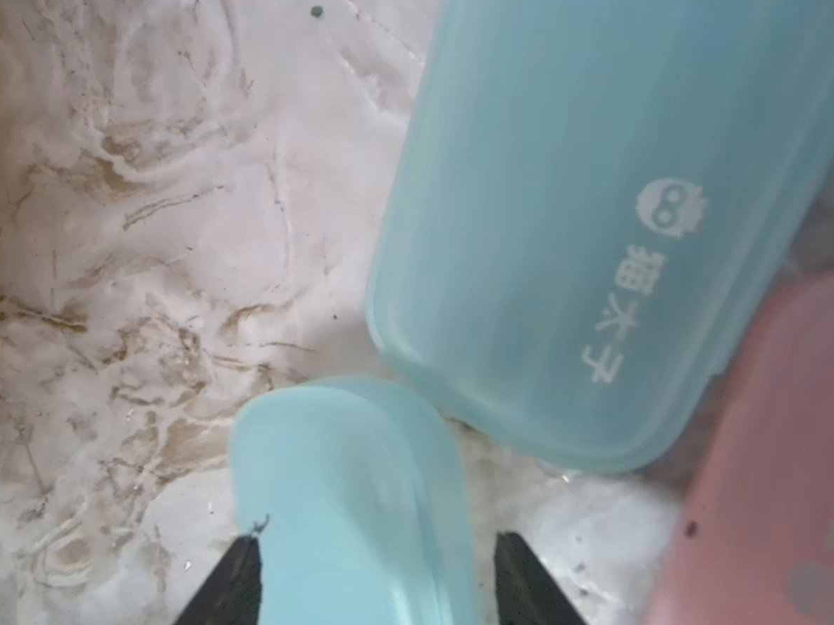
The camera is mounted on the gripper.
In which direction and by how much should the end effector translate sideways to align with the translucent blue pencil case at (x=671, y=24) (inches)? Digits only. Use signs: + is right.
2
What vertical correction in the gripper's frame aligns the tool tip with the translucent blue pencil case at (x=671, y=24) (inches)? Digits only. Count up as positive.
4
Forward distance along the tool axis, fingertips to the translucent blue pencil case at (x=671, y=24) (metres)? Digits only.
0.03
